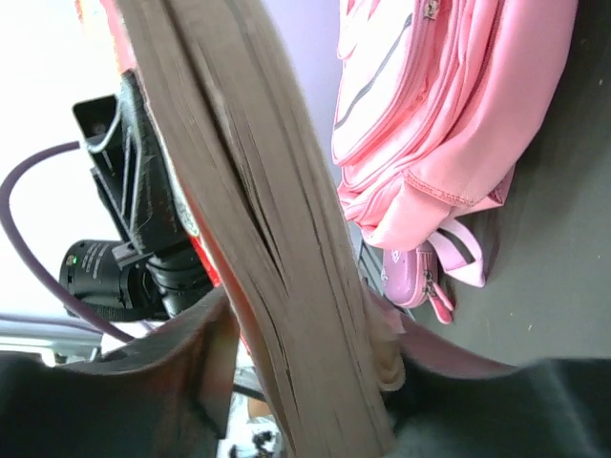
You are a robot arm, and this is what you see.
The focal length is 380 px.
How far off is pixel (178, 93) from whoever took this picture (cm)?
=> 6.7cm
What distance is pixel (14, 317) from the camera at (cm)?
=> 81.9cm
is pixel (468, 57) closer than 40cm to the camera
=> yep
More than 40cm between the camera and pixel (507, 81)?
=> nope
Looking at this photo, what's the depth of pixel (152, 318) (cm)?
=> 30.1cm
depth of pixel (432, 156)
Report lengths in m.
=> 0.251m
